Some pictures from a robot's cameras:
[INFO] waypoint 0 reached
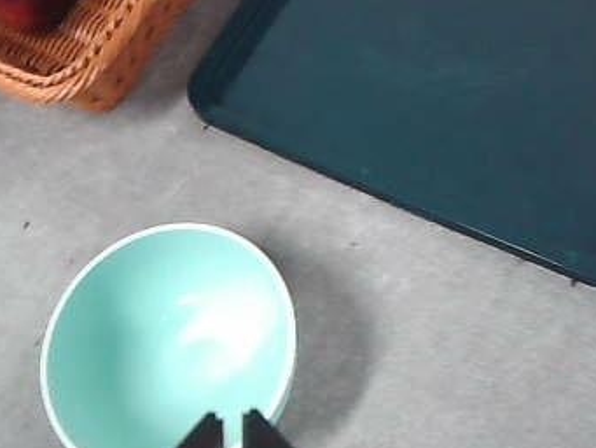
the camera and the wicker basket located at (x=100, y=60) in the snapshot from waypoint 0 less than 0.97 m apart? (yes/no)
Yes
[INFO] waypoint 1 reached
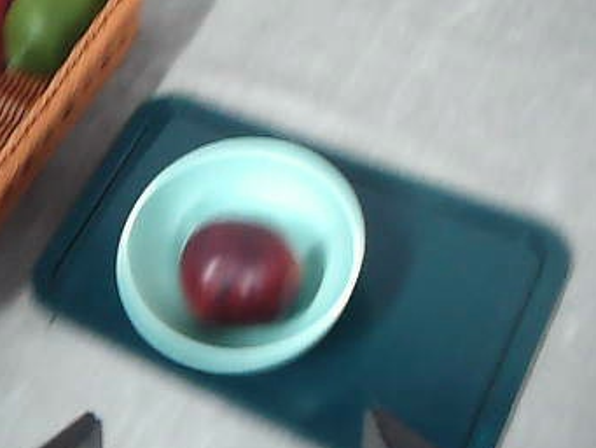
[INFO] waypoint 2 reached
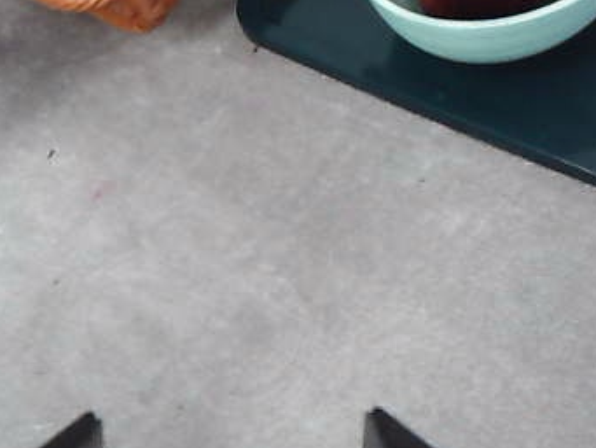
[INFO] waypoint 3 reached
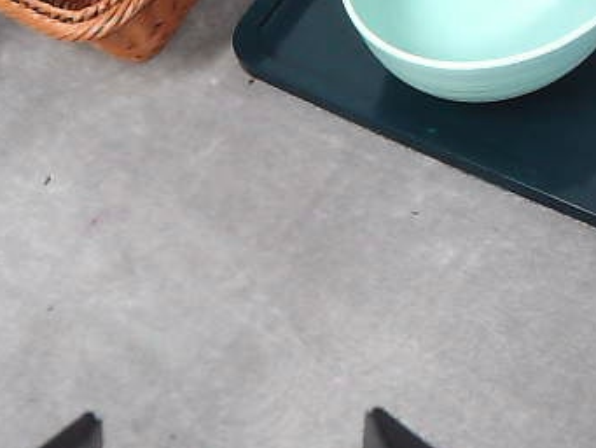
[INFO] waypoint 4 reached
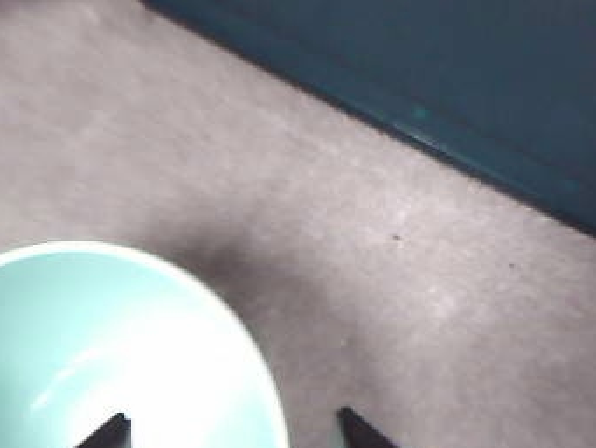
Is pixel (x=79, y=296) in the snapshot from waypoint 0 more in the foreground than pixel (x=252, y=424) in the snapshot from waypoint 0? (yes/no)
No
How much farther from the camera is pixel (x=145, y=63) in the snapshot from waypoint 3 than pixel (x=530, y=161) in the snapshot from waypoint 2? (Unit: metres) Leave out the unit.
0.098
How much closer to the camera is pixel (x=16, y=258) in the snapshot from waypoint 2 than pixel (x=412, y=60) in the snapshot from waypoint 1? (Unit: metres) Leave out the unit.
0.109
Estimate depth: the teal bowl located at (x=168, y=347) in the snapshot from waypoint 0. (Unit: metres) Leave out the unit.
0.398
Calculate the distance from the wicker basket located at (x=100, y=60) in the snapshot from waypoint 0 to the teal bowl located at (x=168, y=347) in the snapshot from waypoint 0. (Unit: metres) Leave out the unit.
0.159
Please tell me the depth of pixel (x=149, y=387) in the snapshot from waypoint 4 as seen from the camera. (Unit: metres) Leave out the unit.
0.247
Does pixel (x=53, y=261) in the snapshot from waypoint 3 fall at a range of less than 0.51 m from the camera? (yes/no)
Yes
